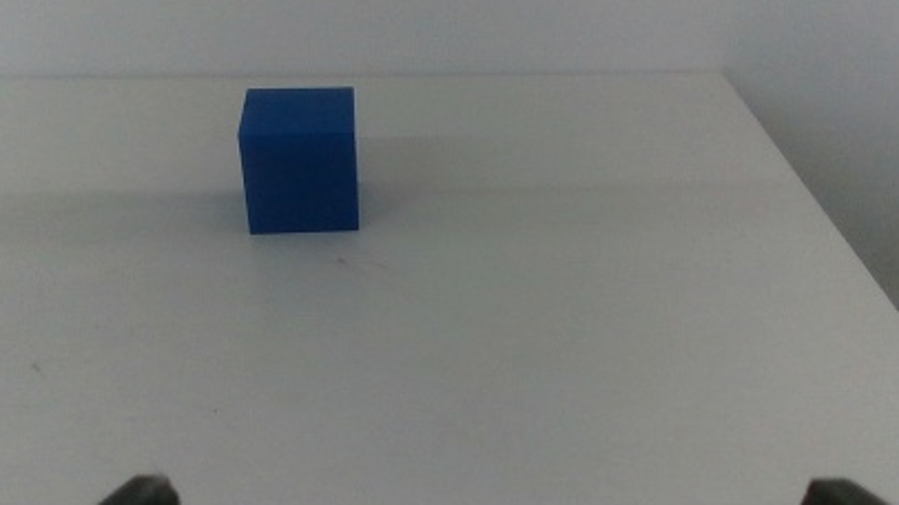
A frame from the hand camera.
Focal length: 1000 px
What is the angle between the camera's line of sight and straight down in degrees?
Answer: 59 degrees
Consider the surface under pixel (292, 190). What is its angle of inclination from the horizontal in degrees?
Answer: 86 degrees
